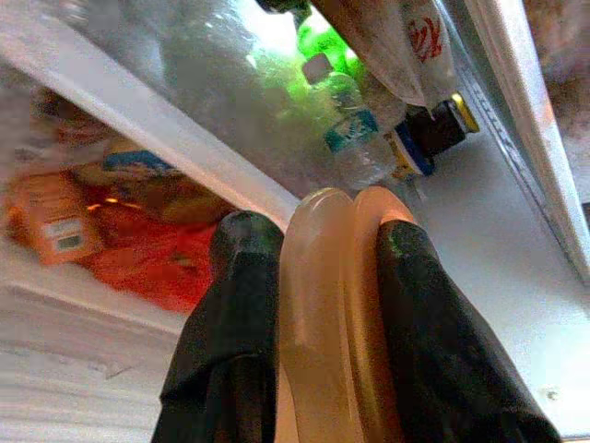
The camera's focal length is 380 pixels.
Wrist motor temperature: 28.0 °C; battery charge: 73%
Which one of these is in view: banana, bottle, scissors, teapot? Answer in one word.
Bottle
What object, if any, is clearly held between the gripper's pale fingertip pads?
nothing clearly visible
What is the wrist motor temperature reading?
28.0 °C
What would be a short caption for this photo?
Gripper reaching into a refrigerator
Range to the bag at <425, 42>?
The bag at <425, 42> sits 41.2 centimetres from the camera.
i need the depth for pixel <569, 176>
Seen from the camera, pixel <569, 176> lies at a depth of 21.8 centimetres.
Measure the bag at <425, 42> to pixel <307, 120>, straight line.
Between the bag at <425, 42> and pixel <307, 120>, the distance is 16.0 centimetres.
